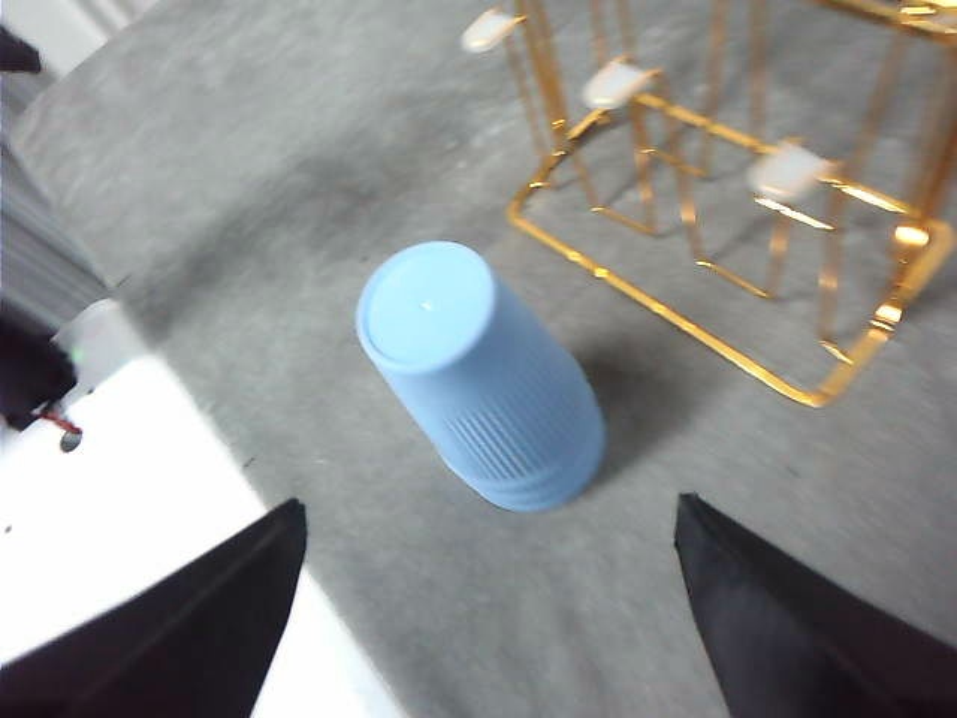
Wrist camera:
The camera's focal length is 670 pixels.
Q1. you're the gripper. is the blue cup less than 6.2 cm from your fingertips?
1. No
2. Yes
A1. 1

